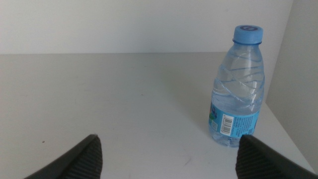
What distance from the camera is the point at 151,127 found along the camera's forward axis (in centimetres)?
36.4

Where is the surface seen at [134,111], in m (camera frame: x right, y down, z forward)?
(-0.038, 0.037, 0.402)

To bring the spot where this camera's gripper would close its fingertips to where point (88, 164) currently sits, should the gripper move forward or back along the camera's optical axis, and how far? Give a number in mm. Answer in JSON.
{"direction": "back", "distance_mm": 19}

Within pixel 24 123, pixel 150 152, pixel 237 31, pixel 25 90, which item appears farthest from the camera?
pixel 25 90

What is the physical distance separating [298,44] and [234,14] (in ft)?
0.544

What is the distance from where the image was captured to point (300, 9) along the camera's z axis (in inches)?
20.59

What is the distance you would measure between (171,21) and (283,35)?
30.1 cm

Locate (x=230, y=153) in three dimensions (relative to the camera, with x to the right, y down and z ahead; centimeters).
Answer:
(10.3, 8.7, 31.3)

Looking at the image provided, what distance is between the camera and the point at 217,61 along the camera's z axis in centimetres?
58.6

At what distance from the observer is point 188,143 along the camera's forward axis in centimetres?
33.1

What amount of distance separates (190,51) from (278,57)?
243mm

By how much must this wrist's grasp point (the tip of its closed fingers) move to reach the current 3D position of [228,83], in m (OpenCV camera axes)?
(0.082, -0.041, 0.157)

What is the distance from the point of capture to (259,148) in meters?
0.097

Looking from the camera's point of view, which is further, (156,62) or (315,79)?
(156,62)

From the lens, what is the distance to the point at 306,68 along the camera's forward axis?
50.6 cm

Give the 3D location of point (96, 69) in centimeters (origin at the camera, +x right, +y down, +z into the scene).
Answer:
(-14.8, -5.5, 55.9)

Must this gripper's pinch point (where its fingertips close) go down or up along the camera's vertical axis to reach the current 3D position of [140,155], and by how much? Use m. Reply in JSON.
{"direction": "down", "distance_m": 0.058}

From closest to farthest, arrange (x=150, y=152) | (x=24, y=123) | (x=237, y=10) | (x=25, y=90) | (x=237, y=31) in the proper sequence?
(x=237, y=31)
(x=150, y=152)
(x=24, y=123)
(x=25, y=90)
(x=237, y=10)

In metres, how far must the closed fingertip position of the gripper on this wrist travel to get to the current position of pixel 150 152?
0.206

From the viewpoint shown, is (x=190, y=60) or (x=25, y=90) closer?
(x=25, y=90)

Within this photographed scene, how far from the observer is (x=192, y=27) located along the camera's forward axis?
0.590 meters

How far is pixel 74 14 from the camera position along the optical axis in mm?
565

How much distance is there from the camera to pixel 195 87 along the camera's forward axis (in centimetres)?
47.6

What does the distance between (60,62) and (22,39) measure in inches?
4.51

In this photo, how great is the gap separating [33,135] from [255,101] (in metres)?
0.327

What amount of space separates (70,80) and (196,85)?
0.282 m

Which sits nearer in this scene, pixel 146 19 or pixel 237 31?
pixel 237 31
